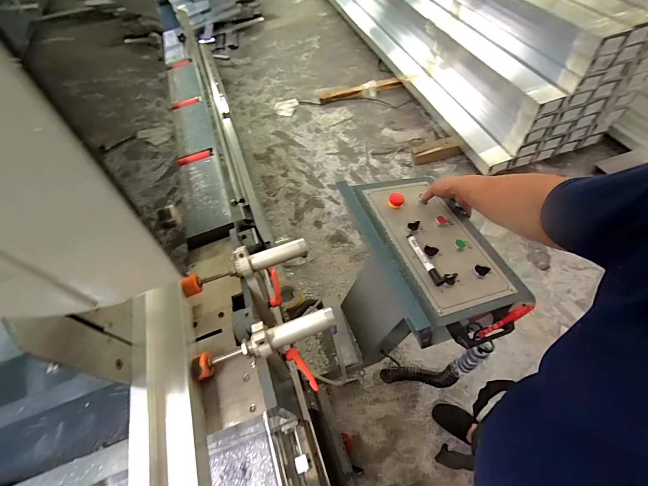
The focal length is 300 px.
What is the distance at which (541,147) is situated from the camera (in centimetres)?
183.7

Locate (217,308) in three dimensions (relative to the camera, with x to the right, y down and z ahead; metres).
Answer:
(-0.218, 0.136, 0.624)

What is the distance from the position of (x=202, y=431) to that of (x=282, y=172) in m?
1.93

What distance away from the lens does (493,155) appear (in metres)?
1.93

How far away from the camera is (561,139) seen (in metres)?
1.83

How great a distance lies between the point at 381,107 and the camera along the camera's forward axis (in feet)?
8.68

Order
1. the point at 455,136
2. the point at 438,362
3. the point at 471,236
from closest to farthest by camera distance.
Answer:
the point at 471,236 → the point at 438,362 → the point at 455,136

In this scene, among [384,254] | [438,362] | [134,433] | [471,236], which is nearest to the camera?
[134,433]

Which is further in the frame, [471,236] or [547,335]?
[547,335]

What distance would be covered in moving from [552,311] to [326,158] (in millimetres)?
1648

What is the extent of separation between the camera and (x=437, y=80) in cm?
244.2

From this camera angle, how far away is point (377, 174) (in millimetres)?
2173

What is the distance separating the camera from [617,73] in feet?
5.14

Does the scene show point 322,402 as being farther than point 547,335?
No

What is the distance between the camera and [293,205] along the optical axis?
6.625 feet

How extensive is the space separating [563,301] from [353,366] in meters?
1.16

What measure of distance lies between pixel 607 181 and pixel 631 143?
7.698ft

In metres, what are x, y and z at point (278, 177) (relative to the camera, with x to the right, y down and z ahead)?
(-0.329, -0.477, 2.195)

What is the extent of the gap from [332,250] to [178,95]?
41.38 inches

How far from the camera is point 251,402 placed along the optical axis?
1.654 feet

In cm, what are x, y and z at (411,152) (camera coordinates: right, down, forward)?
(63.2, -65.3, 219.6)

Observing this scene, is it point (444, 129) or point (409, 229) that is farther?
point (444, 129)

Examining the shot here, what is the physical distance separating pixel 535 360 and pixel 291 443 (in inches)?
44.63
